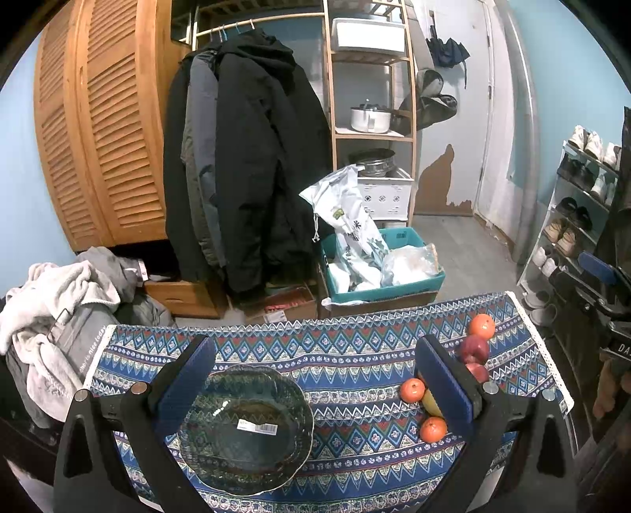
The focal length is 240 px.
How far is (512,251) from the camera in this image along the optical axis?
126.0cm

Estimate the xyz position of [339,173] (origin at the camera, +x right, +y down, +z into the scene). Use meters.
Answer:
(0.069, -0.252, 0.626)

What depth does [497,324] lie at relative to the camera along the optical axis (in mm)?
469

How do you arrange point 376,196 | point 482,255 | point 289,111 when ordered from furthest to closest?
1. point 482,255
2. point 376,196
3. point 289,111

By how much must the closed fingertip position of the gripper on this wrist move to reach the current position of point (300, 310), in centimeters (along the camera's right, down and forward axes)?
(-4.7, 12.2, 72.0)

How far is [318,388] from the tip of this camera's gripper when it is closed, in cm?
31.3

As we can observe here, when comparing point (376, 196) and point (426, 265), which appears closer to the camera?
point (426, 265)

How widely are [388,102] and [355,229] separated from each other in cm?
66.2

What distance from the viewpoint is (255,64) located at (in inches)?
17.92

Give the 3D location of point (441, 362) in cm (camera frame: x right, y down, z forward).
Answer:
(5.1, 3.9, 8.2)

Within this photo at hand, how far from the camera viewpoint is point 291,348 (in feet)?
1.550

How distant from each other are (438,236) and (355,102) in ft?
3.359

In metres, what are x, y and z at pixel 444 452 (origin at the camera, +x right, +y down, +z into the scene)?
(0.219, 0.313, 0.271)

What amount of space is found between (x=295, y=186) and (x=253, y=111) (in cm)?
23.3

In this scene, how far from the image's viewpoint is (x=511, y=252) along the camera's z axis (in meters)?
1.288

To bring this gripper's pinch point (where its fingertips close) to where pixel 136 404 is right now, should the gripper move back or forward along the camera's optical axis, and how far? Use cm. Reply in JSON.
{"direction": "back", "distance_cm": 7.7}

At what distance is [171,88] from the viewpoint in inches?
17.84

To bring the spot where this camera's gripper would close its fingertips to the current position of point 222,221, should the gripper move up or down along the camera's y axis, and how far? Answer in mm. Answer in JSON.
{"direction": "up", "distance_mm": 147}

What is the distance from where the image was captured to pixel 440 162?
145.6 centimetres

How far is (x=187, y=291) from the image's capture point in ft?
2.871

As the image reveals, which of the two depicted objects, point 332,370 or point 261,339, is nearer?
point 332,370

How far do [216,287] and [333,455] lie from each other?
31.46 inches

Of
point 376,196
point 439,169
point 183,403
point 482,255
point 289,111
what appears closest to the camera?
point 183,403

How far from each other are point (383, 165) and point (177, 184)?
2.353 ft

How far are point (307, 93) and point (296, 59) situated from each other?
0.837 feet

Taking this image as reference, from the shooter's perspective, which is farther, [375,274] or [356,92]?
[356,92]

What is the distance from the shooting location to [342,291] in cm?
67.0
